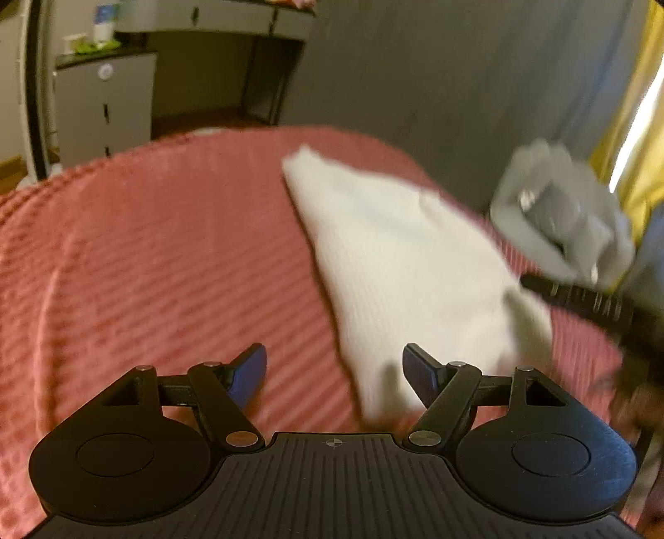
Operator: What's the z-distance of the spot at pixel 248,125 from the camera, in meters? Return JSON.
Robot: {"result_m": 1.623}
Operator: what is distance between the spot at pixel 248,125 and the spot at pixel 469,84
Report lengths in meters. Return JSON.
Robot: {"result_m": 1.239}
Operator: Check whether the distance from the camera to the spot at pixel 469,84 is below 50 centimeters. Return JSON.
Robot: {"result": false}
